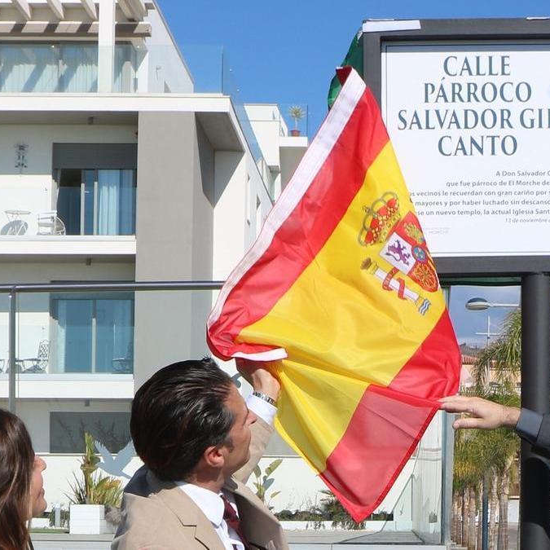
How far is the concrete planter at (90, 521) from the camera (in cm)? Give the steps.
Edges: (68, 531), (111, 531)
True span ≈ 22.8 cm
Span in the image = 111 - 68 = 43 px
Focal length ≈ 1140 px
Distance from the camera = focal length × true span / span in the image = 1140 × 22.8 / 43 = 604.5 cm
